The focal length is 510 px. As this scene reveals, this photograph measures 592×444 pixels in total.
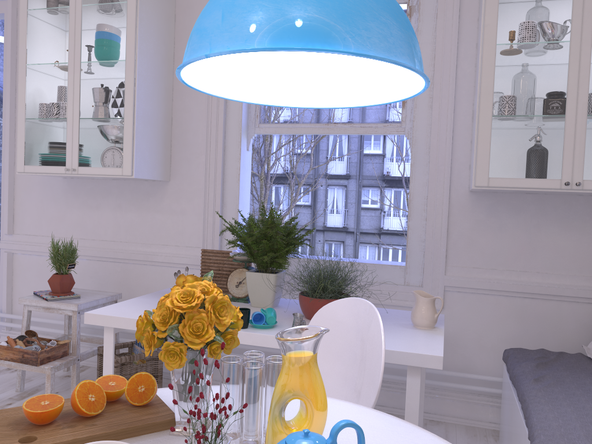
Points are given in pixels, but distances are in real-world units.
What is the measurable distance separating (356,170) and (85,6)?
3.91 m

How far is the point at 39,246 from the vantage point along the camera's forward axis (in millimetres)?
3522

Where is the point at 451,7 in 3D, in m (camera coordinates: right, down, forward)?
(0.83, -1.14, 2.73)

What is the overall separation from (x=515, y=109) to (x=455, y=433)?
5.31 ft

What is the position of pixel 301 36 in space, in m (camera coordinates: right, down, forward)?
(0.01, -0.33, 0.91)

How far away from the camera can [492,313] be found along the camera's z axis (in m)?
2.72

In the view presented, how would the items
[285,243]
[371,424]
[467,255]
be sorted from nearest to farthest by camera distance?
[371,424] → [285,243] → [467,255]

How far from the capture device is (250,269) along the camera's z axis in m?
2.67

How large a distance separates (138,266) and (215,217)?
0.64m

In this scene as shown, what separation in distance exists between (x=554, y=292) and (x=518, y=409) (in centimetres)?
85

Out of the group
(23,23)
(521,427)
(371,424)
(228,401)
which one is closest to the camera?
(228,401)

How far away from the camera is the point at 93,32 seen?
2.91 metres

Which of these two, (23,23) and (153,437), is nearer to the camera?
(153,437)

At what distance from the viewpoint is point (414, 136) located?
2.84 meters

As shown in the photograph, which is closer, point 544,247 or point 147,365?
point 544,247

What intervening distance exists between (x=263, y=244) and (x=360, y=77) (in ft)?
4.01

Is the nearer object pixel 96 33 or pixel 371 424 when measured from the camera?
pixel 371 424

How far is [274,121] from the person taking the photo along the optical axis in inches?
126

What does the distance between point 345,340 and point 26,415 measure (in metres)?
0.95

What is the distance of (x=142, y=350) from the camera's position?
2.94m

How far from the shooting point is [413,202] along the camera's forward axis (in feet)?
9.37

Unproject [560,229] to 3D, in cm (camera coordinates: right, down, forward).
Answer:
(135, 4, 261)

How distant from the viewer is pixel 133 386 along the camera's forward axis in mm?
1208
